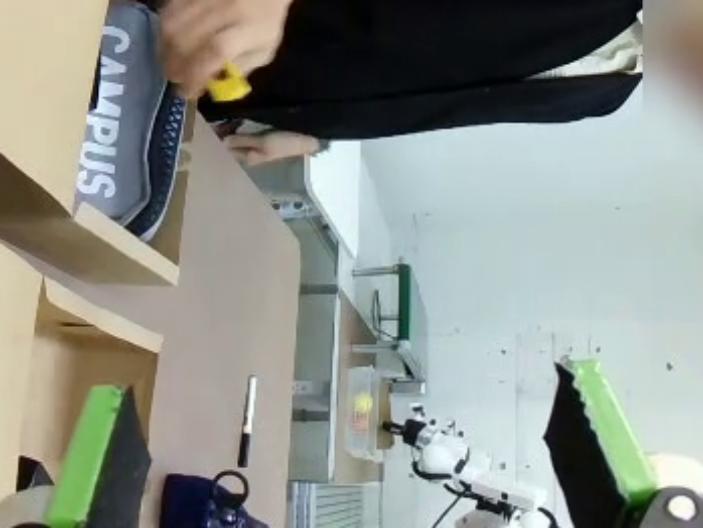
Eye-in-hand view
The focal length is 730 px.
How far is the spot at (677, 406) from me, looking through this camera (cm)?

354 cm.

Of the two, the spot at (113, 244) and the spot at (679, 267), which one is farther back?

The spot at (679, 267).

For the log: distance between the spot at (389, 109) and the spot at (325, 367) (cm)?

158 cm.

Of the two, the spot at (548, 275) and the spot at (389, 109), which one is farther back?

The spot at (548, 275).

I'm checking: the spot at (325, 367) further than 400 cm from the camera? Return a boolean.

False

